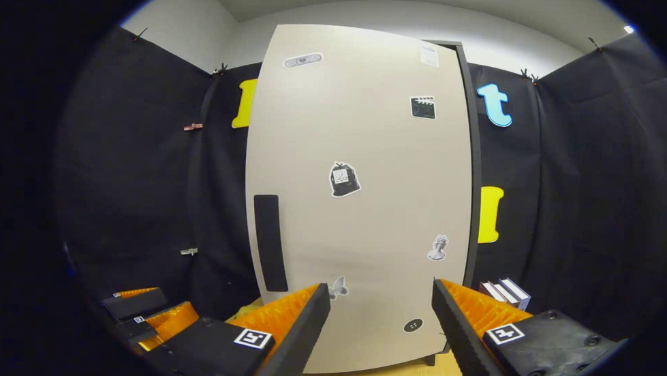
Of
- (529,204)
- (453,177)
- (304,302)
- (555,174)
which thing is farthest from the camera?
(529,204)

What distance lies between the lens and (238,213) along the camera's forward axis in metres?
0.742

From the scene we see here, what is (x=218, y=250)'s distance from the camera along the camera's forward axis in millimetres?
732

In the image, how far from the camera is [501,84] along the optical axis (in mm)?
813

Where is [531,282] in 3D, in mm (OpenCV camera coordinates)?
(1052, 615, 720)

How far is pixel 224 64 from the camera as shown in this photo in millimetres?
787

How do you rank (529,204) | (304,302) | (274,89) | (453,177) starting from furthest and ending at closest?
(529,204) > (453,177) > (274,89) > (304,302)

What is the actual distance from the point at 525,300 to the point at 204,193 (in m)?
1.140

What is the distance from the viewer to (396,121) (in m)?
0.309

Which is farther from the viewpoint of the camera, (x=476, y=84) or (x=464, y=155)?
(x=476, y=84)

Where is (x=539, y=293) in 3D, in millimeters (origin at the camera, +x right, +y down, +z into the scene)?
(1044, 666, 630)

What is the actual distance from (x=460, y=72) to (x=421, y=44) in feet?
0.335

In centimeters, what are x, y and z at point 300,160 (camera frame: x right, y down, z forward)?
(-4.4, -4.0, 28.5)

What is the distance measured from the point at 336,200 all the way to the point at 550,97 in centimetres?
132.3

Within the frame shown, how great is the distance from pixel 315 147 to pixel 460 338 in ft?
0.905

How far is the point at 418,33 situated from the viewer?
2.936 feet

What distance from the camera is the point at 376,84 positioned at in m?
0.299

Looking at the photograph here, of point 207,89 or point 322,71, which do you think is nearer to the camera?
point 322,71

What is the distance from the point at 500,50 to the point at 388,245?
1.528 meters

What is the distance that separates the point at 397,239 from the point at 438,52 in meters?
0.412

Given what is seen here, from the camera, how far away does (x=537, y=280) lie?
682 mm

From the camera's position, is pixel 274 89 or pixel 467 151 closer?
pixel 274 89

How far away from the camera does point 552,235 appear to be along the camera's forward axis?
647mm
